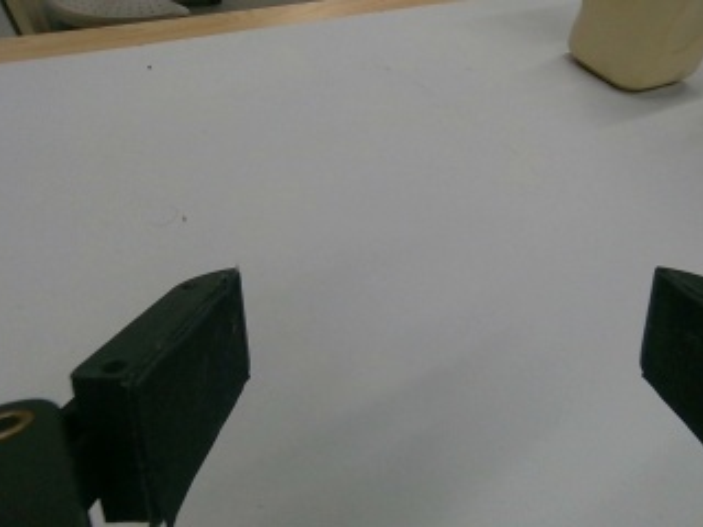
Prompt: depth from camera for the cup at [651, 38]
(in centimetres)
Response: 30.1 centimetres

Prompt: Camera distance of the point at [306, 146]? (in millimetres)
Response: 279 millimetres

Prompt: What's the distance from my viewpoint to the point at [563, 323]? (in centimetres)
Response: 19.4 centimetres

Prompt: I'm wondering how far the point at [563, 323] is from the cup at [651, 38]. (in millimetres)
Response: 236 millimetres

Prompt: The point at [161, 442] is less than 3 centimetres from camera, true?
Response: no

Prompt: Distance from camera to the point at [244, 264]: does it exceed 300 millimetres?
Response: no

